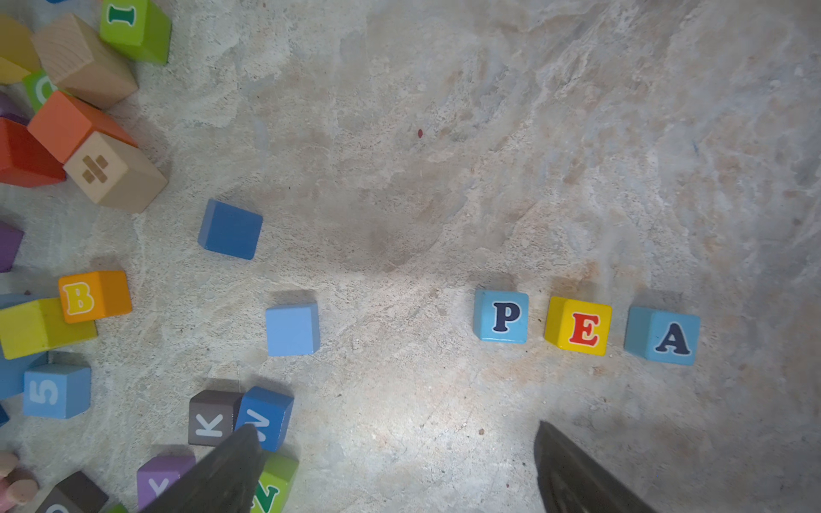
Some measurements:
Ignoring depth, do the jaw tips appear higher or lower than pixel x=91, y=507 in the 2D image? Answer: Higher
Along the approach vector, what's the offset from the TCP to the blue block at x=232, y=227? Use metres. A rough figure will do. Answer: Approximately 0.11 meters
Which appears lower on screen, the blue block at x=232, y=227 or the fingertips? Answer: The fingertips
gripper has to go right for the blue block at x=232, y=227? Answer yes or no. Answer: No
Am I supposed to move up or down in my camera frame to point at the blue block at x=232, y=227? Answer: Up
